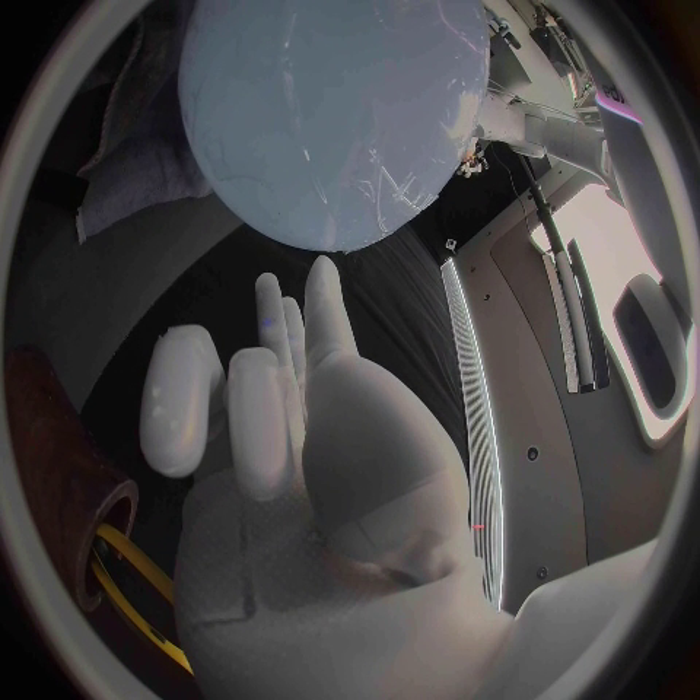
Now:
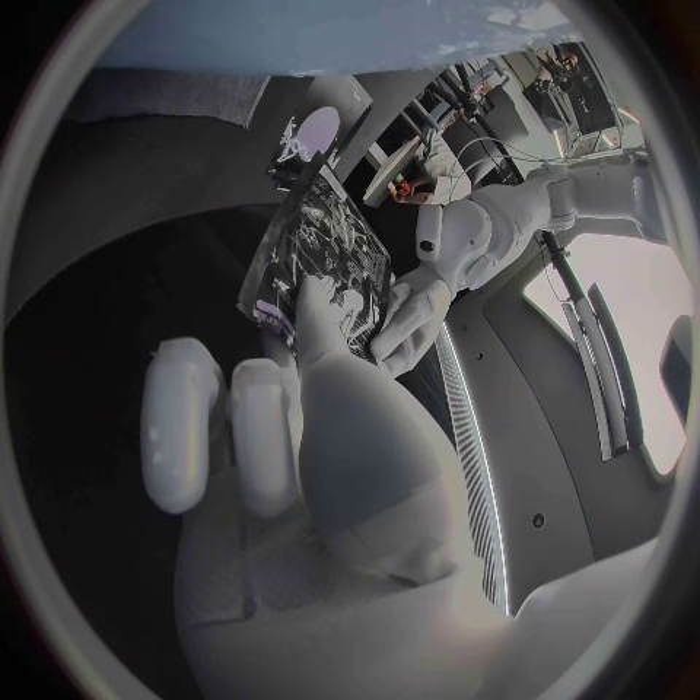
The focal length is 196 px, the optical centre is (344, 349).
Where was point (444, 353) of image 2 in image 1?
[452, 294]
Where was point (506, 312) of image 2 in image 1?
[513, 255]
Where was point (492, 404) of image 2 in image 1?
[496, 343]
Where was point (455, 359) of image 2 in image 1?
[463, 299]
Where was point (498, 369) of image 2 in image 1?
[502, 310]
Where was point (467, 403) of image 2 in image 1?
[473, 341]
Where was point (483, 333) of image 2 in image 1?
[490, 274]
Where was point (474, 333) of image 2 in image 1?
[482, 274]
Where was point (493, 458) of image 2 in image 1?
[495, 393]
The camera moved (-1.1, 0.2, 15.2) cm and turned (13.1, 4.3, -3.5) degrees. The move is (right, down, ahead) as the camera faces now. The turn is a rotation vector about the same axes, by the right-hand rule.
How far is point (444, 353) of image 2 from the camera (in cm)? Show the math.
Match in image 1: (452, 294)
Lens distortion: too large to triangulate
Depth ≈ 219.0 cm
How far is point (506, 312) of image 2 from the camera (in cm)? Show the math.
Match in image 1: (513, 255)
Lens distortion: too large to triangulate
Depth ≈ 162.0 cm
